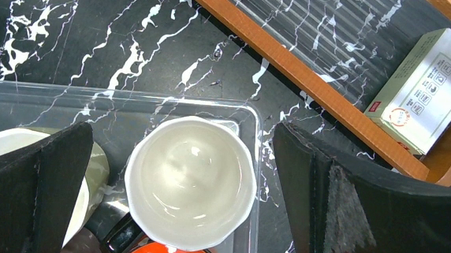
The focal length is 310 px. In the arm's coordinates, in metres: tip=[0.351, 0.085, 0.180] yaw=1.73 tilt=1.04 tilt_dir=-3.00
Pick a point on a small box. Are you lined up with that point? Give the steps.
Small box: pixel (411, 109)
Spot straight below the gripper: (181, 131)
Offset right in the picture: about 0.214 m
Offset up in the picture: about 0.023 m
Picture right, in the arm's axes = (cos(yaw), sin(yaw)) = (cos(1.73), sin(1.73)) = (-0.159, 0.987)
Picture up, in the arm's axes = (-sin(yaw), cos(yaw)) = (-0.987, -0.159)
Move = offset right * picture right + offset up * picture up = 0.214 * (-0.159, 0.987) + 0.023 * (-0.987, -0.159) = (-0.057, 0.208) m
Target = tip + move = (0.351, 0.085) + (-0.057, 0.208) = (0.294, 0.293) m
Distance to move = sqrt((-0.057)^2 + 0.208^2) = 0.216 m
Lined up (within 0.02 m)? 0.216 >= 0.02, so no
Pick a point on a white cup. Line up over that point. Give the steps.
White cup: pixel (210, 203)
Spot straight below the gripper: (181, 131)
Offset right in the picture: about 0.021 m
Offset up in the picture: about -0.049 m
Picture right, in the arm's axes = (cos(yaw), sin(yaw)) = (cos(1.73), sin(1.73)) = (-0.159, 0.987)
Picture up, in the arm's axes = (-sin(yaw), cos(yaw)) = (-0.987, -0.159)
Move = offset right * picture right + offset up * picture up = 0.021 * (-0.159, 0.987) + (-0.049) * (-0.987, -0.159) = (0.045, 0.029) m
Target = tip + move = (0.351, 0.085) + (0.045, 0.029) = (0.396, 0.114) m
Distance to move = sqrt(0.045^2 + 0.029^2) = 0.054 m
Lined up to begin with (within 0.02 m)? 0.054 >= 0.02, so no
